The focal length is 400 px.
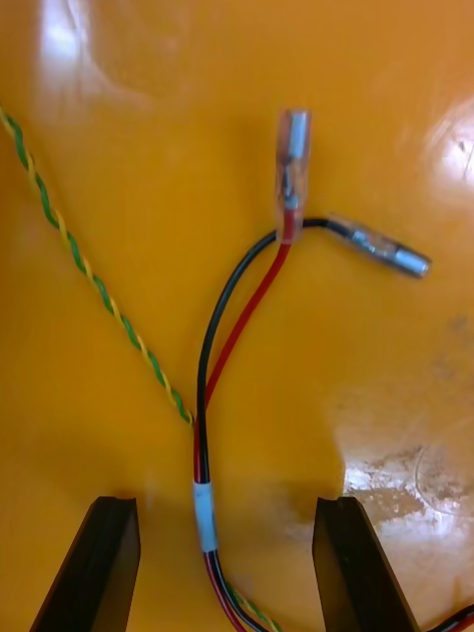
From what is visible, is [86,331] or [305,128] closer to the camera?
[305,128]

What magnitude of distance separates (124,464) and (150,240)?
0.057 metres

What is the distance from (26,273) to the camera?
0.083 meters

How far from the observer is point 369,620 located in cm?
7.0

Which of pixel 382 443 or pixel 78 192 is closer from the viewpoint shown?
pixel 78 192

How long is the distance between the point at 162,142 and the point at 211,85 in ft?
0.045

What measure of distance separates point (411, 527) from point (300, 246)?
0.278ft

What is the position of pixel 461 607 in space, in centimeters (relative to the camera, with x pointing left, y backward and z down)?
(-6.8, -12.0, 8.8)

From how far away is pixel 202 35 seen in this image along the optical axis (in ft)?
0.232

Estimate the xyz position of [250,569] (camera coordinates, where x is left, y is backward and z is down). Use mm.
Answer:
(-4, -112, 73)

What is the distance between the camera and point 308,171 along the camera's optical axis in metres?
0.079

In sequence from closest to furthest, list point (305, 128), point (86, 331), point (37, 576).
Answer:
point (305, 128) < point (86, 331) < point (37, 576)

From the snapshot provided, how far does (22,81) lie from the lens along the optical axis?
0.072 meters

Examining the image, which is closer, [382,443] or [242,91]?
[242,91]

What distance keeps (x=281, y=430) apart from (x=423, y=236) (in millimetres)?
55

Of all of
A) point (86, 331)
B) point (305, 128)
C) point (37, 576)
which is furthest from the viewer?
point (37, 576)

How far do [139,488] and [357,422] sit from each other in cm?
5.8

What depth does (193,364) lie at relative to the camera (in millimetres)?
91

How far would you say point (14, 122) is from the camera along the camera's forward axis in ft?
0.243

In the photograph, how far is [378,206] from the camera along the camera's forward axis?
82 millimetres

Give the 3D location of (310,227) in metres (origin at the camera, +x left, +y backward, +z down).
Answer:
(-0.015, -0.082, -0.018)

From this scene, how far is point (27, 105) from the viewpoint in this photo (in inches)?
2.89
